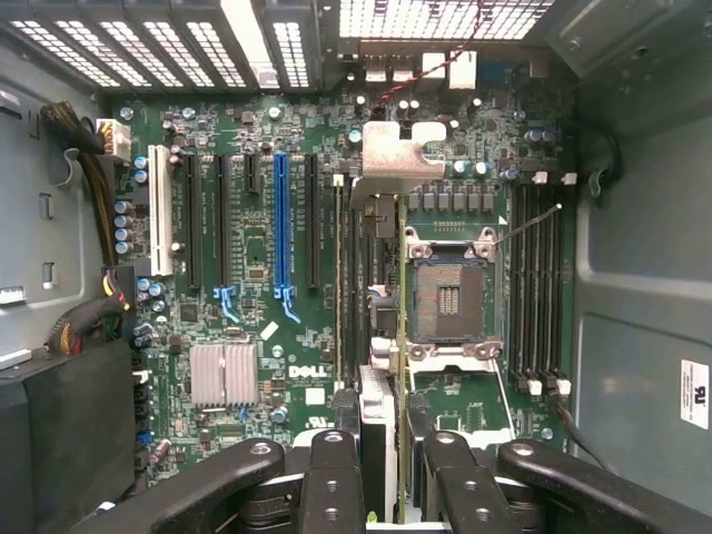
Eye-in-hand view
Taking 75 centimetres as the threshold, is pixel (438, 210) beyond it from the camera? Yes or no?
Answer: no
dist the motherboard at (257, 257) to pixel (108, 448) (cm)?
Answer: approx 14.6 centimetres
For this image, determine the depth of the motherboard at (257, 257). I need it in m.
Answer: 0.304 metres or so.
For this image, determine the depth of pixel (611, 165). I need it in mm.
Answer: I'd say 275 millimetres.
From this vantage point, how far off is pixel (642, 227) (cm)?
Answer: 24.9 centimetres from the camera.
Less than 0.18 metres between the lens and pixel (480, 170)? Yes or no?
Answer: no
